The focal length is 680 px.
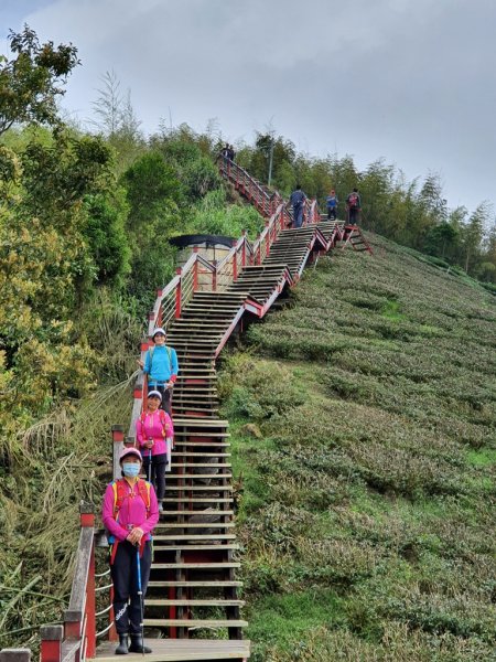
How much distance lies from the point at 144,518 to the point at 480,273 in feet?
171

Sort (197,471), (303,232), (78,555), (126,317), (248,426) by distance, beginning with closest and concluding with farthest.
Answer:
(78,555) < (197,471) < (248,426) < (126,317) < (303,232)

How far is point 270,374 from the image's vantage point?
46.3ft

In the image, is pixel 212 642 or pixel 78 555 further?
pixel 212 642

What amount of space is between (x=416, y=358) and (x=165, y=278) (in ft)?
22.1

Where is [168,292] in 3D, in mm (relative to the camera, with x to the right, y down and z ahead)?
(-1544, -735, 13164)

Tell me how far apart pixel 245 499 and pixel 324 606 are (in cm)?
231

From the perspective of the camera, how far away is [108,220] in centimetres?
1424

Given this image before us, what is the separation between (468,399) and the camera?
14875 mm

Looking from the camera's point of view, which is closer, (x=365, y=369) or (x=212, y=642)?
(x=212, y=642)

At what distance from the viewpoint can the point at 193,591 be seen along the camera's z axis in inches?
306

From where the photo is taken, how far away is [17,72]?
29.0ft

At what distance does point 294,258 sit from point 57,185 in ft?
42.3

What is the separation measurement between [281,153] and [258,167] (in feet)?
8.06

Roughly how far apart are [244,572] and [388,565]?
5.53 ft

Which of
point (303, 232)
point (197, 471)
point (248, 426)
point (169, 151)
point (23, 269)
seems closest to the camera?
point (23, 269)

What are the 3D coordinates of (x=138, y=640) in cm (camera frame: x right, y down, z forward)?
(-86, 241, 532)

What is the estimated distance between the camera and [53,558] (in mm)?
8180

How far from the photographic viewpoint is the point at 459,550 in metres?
8.48

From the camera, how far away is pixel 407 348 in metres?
18.3

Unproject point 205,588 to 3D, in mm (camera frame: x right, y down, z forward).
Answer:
(-494, 2997, 7934)

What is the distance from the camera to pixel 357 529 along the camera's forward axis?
8.79 metres

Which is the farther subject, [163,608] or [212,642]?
[163,608]
